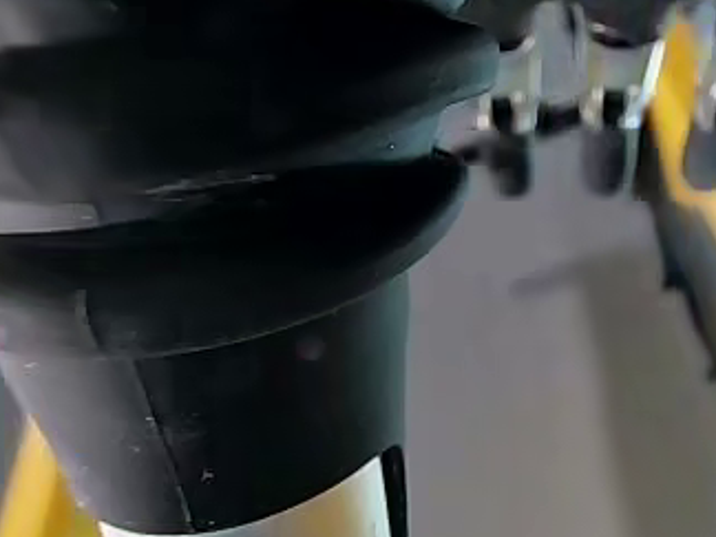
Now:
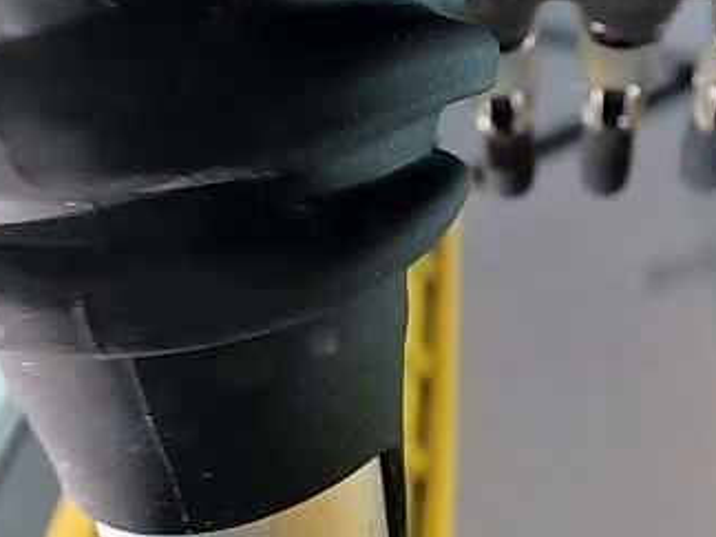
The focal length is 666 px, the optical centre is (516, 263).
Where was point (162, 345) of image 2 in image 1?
on the gripper
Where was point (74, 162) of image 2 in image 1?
on the gripper
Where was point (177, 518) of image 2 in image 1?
on the gripper
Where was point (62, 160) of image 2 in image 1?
on the gripper
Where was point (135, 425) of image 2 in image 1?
on the gripper
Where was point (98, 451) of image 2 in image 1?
on the gripper
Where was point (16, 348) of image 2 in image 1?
on the gripper
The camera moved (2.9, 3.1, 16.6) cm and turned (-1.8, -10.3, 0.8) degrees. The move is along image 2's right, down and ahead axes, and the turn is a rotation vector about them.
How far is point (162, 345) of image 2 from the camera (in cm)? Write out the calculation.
Same point in image 1: it moves with the camera, so can't triangulate
Depth by eye ~ 6.0 cm
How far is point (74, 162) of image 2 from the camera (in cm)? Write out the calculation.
Same point in image 1: it moves with the camera, so can't triangulate
Depth by eye ~ 5.0 cm
